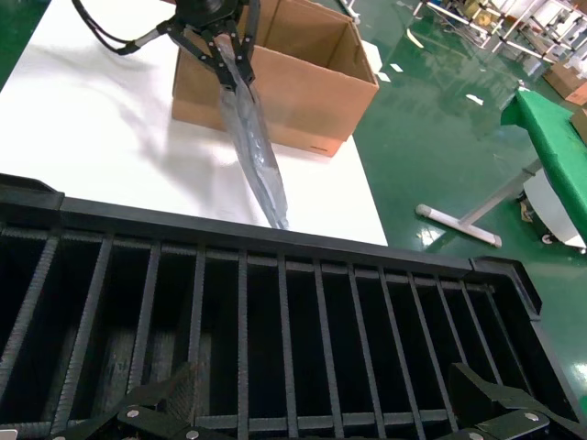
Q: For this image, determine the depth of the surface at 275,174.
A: 0.479 m
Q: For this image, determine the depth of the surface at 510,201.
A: 2.246 m
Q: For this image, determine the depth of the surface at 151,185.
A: 0.505 m
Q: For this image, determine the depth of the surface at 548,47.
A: 4.266 m
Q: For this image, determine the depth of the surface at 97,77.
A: 0.585 m
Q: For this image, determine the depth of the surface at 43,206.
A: 0.273 m
